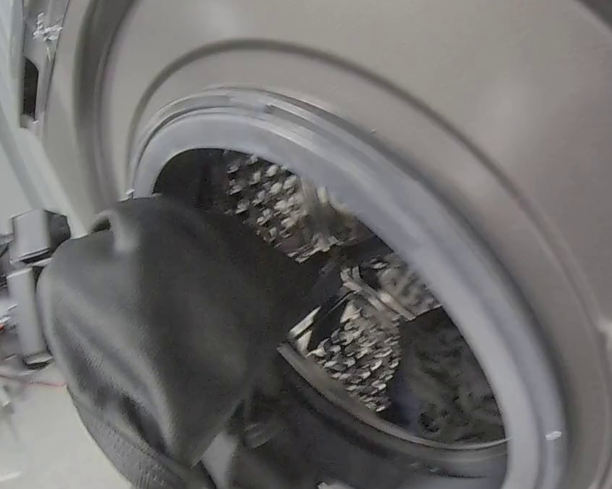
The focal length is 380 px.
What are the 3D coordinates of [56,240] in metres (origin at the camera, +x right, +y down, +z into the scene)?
(-0.170, -0.008, 0.239)

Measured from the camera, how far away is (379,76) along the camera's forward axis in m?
0.097

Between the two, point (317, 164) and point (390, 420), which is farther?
point (390, 420)

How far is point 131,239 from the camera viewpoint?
166 millimetres

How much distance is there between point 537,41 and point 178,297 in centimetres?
15.3

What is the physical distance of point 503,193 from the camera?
3.46 inches

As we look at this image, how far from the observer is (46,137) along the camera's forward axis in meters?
0.348

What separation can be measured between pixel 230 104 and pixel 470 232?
0.099 m

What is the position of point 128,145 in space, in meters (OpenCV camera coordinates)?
(-0.113, -0.065, 0.235)

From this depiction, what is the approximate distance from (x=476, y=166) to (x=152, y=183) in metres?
0.185

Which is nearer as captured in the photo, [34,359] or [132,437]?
[132,437]

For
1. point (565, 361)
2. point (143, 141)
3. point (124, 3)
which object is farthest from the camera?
point (143, 141)

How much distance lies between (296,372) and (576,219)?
1.124ft

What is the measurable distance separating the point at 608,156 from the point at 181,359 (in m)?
0.157

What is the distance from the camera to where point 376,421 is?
0.338 metres

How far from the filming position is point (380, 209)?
0.114 meters

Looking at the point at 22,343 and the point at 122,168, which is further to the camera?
the point at 122,168

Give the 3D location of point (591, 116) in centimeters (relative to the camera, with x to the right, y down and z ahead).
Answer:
(5.6, -2.8, 6.4)

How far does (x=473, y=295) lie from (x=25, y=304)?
25.7 centimetres

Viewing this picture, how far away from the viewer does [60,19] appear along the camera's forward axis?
0.197 metres

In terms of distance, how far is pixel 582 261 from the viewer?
79 millimetres

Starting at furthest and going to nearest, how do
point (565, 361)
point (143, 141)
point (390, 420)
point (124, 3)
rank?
point (390, 420), point (143, 141), point (124, 3), point (565, 361)

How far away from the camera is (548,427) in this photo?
3.96 inches
